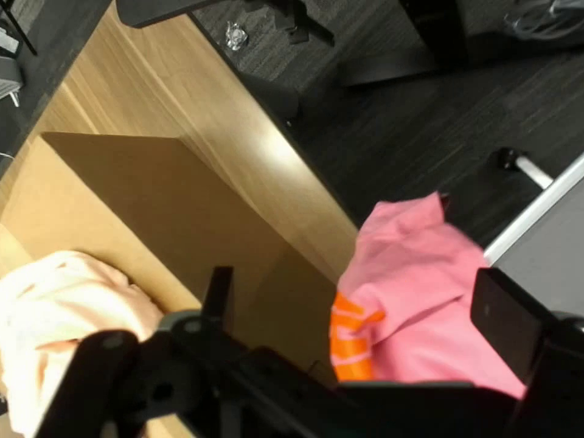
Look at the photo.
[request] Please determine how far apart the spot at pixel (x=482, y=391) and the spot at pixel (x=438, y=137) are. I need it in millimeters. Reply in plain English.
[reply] The real-world distance between the spot at pixel (x=482, y=391) and the spot at pixel (x=438, y=137) is approximately 1376 millimeters.
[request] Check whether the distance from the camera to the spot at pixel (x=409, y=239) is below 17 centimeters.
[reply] nope
